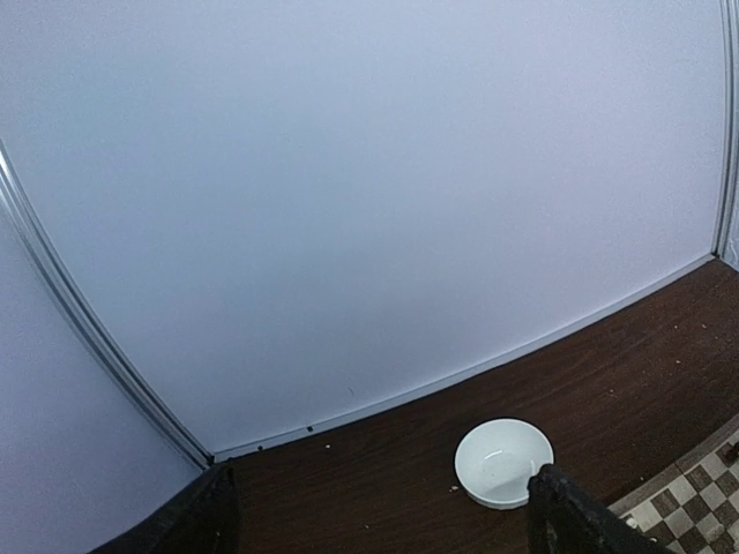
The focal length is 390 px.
the white bowl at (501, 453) distance from fingertips (cm):
42.8
